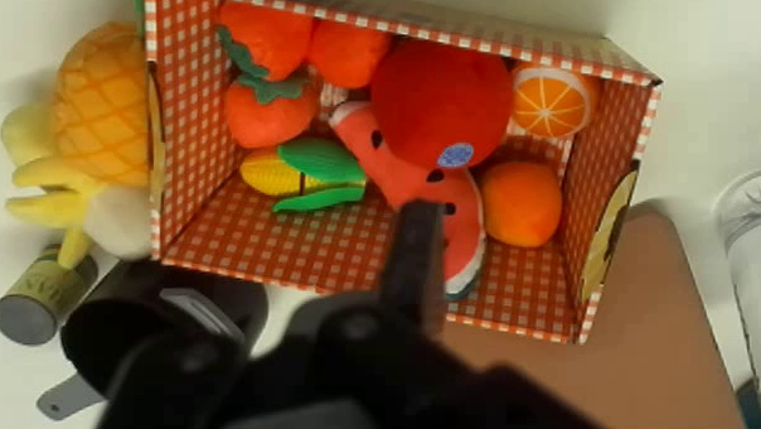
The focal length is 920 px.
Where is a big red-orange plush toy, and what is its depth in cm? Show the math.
Position in the image: (441, 85)
Edge pixels: (371, 93), (506, 123)
Apparent size = √((506 - 371)² + (123 - 93)²) = 138 px
Physical size ≈ 7.8 cm
Depth = focal length × physical size / apparent size = 920 × 7.8 / 138 = 52.0 cm
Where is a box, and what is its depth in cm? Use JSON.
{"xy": [319, 249], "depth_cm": 55.7}
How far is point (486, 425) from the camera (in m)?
0.089
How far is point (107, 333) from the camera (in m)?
0.606
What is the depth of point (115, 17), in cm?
59.0
